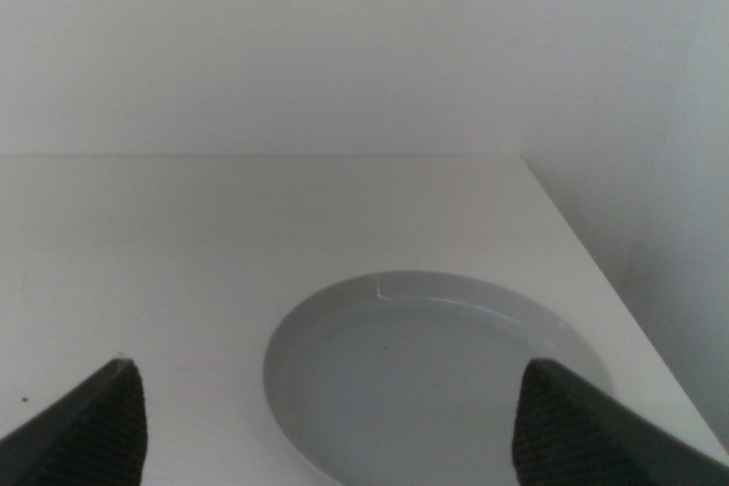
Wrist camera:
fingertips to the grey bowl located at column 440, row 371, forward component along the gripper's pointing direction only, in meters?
0.207 m along the approach axis.

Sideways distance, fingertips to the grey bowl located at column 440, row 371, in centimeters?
7.7 cm right, more or less.

